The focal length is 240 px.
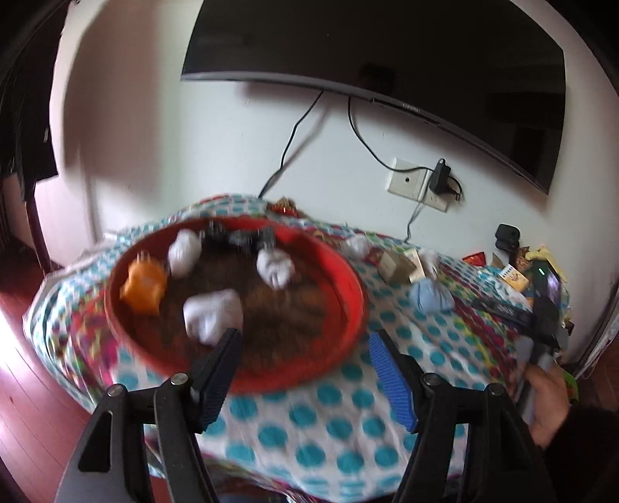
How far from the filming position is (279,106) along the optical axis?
1.475ft

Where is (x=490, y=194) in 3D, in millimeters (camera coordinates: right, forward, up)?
(510, 484, 202)

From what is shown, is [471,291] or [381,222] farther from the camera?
[381,222]

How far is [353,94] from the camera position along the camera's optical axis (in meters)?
0.354

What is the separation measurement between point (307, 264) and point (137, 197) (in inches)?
23.85

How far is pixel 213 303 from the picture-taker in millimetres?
210

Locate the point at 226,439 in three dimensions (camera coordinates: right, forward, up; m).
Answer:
(-0.063, 0.146, -0.137)

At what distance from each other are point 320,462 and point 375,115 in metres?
0.598

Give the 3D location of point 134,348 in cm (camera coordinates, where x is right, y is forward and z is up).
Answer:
(-14.1, 15.1, -6.7)

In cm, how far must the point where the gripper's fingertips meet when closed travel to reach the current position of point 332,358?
8.3

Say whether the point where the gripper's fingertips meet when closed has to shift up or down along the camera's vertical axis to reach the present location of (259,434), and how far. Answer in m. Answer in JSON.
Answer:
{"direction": "down", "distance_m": 0.101}

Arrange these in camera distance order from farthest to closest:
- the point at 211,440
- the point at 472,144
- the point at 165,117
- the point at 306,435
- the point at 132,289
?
1. the point at 165,117
2. the point at 472,144
3. the point at 132,289
4. the point at 306,435
5. the point at 211,440

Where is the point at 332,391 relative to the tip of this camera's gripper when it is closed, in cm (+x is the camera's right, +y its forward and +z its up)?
(2.7, 7.7, -8.5)

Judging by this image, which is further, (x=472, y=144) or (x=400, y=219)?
(x=400, y=219)

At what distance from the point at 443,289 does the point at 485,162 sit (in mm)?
402

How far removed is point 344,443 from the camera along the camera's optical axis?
0.162 meters

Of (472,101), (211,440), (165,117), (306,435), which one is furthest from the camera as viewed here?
(165,117)

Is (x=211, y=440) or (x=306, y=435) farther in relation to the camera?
(x=306, y=435)

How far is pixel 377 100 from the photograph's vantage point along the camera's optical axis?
1.140 ft

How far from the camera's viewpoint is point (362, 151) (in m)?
0.489

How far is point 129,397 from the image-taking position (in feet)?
0.196

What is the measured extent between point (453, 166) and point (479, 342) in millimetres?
420

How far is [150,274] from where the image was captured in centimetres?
22.9

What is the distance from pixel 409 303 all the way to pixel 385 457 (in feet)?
0.841

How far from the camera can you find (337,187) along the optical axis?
54.1 cm

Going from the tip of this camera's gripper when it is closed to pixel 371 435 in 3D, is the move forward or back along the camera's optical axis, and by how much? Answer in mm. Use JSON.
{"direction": "forward", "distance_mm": 39}

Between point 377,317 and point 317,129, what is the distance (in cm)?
41.9
